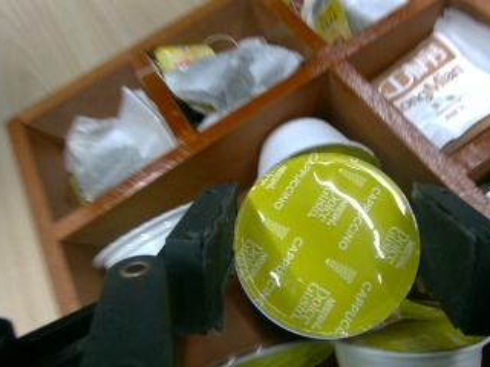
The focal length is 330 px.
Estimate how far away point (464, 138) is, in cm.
12.5
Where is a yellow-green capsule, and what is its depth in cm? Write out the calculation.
Location: (326, 240)
Edges: (259, 179), (393, 312)
Size in the image = √((393 − 259)² + (312 − 179)²) = 189 px
Physical size ≈ 5.3 cm
Distance from the camera = focal length × physical size ÷ size in the image = 330 × 5.3 ÷ 189 = 9.3 cm
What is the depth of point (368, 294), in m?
0.089
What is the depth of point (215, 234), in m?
0.074
